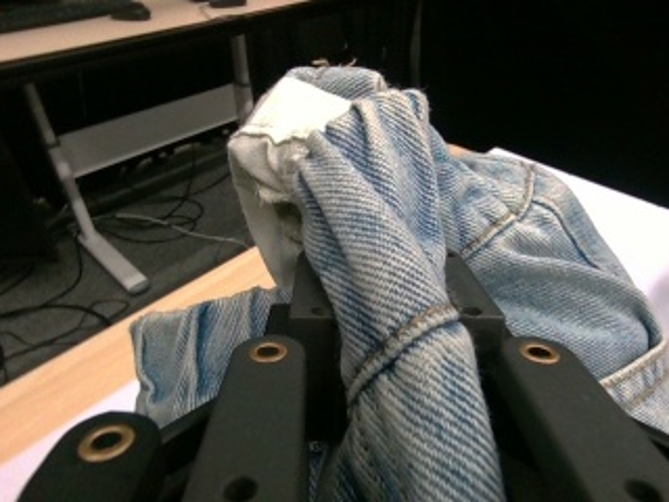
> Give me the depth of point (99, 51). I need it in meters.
Roughly 0.983 m
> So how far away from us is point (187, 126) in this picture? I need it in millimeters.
Roughly 1756 mm
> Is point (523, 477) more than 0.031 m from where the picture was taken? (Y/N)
Y
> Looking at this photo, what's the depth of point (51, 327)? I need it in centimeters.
Roughly 135.6 cm
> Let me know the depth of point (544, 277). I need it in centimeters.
Roughly 11.6 cm
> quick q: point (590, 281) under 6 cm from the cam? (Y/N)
N
